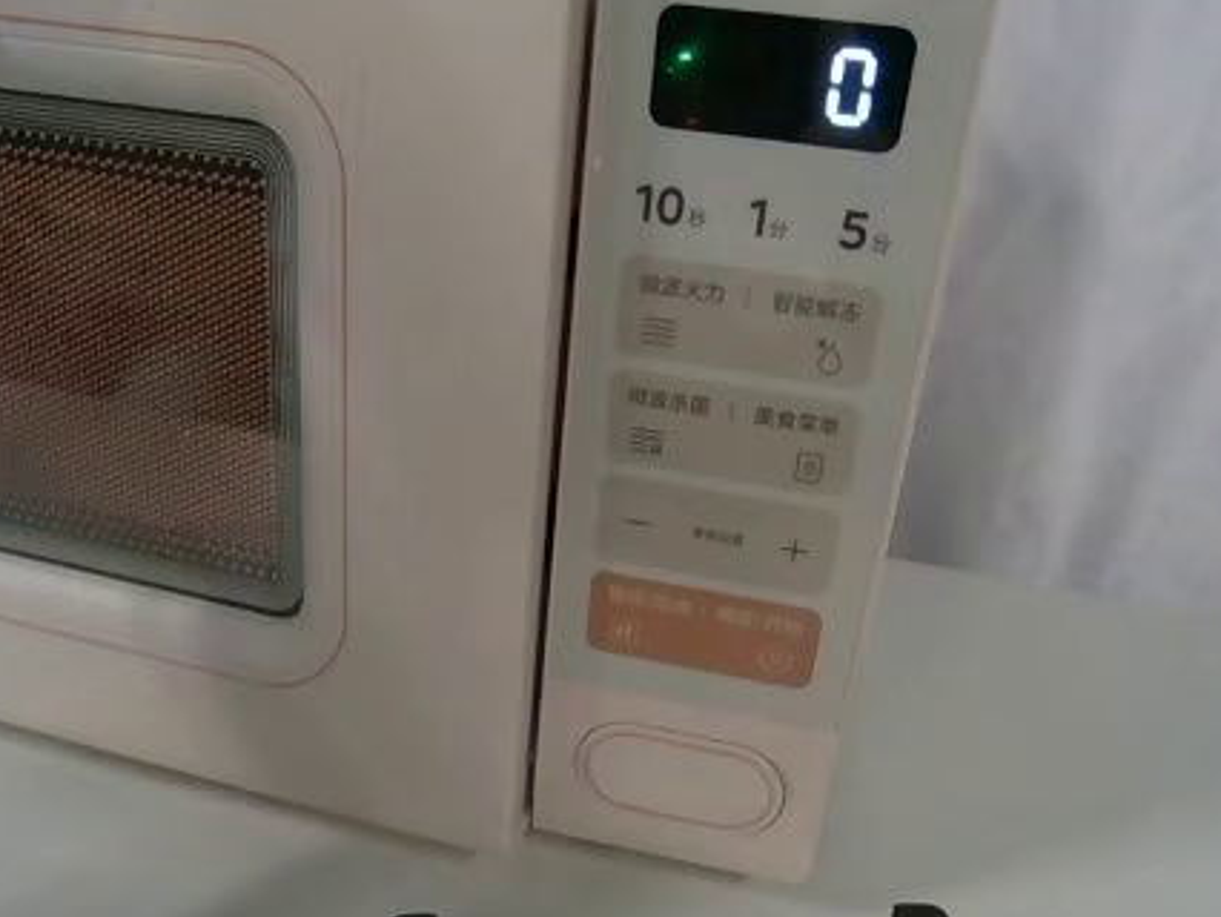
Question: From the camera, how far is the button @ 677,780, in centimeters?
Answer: 30.9

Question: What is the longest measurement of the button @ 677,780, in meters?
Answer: 0.058

